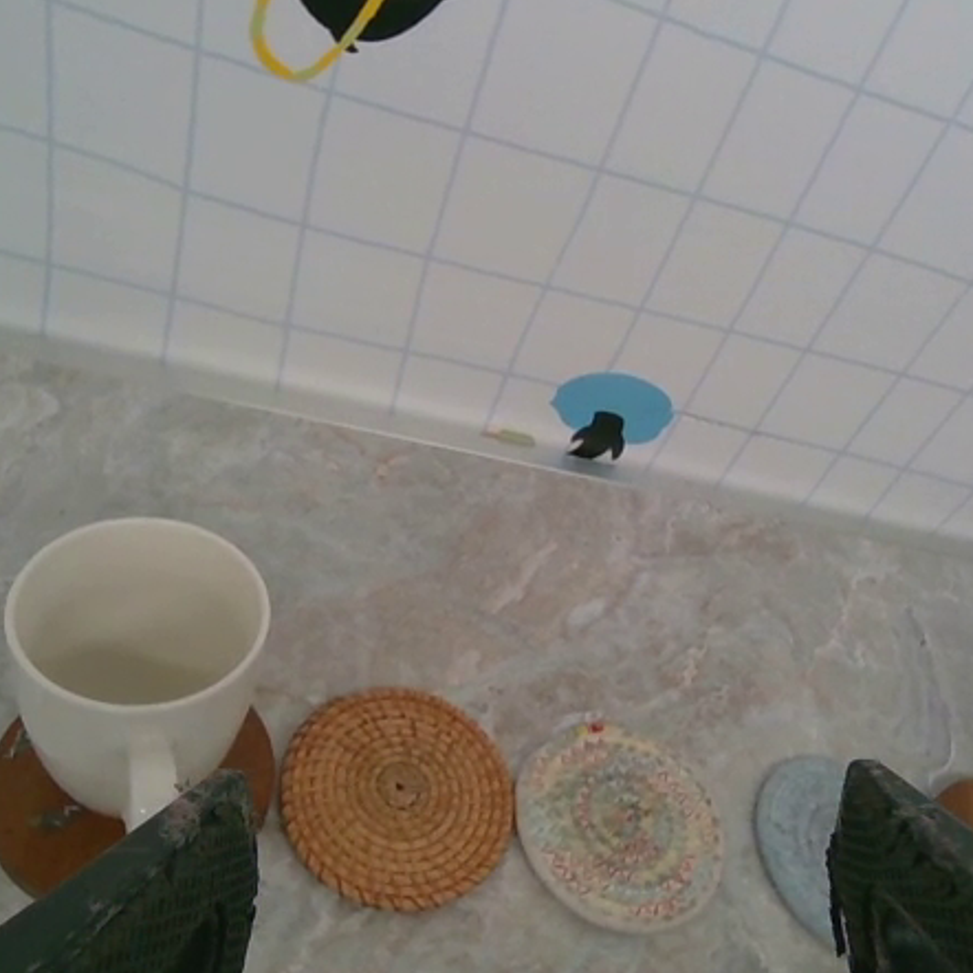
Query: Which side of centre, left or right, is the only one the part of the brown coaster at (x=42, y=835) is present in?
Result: left
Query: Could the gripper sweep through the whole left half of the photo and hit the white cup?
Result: yes
